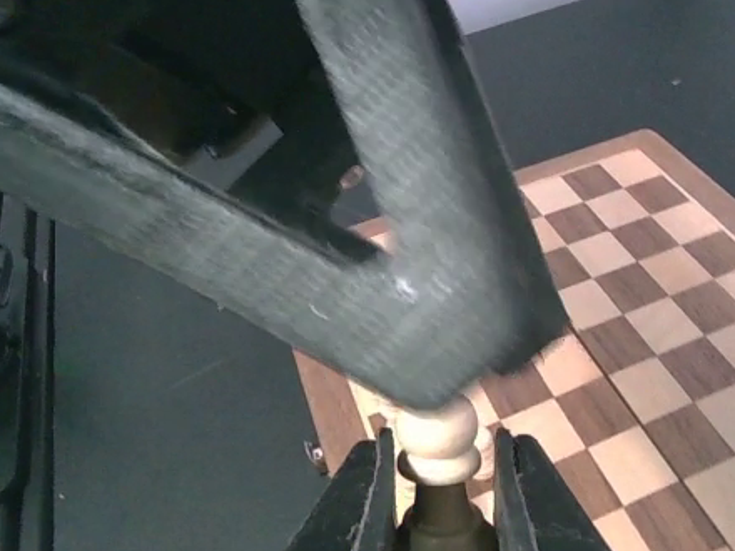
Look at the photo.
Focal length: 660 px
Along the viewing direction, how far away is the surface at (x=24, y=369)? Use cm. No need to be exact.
42 centimetres.

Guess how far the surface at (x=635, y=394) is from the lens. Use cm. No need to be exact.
31 centimetres.

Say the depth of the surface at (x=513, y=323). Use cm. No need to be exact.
6 centimetres.

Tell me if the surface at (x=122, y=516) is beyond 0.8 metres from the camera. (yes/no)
No.

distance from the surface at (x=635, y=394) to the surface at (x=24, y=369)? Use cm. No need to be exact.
36 centimetres.

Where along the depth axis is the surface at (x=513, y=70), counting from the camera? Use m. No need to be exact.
0.59 metres.

